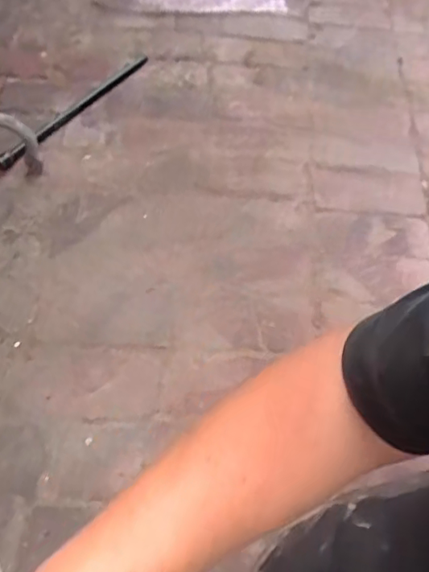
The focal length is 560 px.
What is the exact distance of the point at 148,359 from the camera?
0.880 metres

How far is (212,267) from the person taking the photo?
0.983 meters

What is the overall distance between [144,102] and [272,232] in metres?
0.430

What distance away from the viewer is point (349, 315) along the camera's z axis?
0.941 m

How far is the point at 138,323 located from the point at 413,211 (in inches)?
22.94

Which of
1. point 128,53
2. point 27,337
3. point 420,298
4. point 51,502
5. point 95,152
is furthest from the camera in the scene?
point 128,53

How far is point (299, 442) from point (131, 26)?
1214mm

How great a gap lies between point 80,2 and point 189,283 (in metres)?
0.853

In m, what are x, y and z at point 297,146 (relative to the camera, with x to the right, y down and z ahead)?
(0.175, -0.293, 1.165)

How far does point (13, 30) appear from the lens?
130.4 cm

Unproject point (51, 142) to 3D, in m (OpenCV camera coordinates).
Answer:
(-0.326, -0.286, 1.120)

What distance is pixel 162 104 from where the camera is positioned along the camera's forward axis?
1.197 meters

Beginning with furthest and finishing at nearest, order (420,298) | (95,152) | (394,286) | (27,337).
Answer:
(95,152)
(394,286)
(27,337)
(420,298)

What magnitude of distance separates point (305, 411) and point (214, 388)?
0.519 meters

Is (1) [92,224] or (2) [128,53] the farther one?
(2) [128,53]

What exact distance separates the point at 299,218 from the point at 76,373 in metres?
0.499

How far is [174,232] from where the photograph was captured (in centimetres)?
102.4

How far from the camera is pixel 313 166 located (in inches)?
45.47

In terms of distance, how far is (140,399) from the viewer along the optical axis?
842 millimetres

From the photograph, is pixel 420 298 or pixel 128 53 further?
pixel 128 53

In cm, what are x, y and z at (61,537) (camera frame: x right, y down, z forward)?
(-19.7, 32.6, 72.5)

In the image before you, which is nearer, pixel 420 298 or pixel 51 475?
pixel 420 298

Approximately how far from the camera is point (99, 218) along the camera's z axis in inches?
41.00
